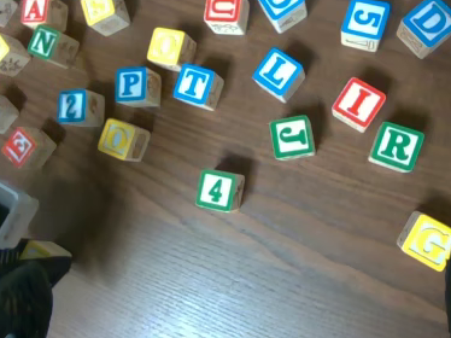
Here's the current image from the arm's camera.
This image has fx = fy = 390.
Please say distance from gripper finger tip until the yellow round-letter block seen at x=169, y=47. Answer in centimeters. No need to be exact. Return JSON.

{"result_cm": 28}

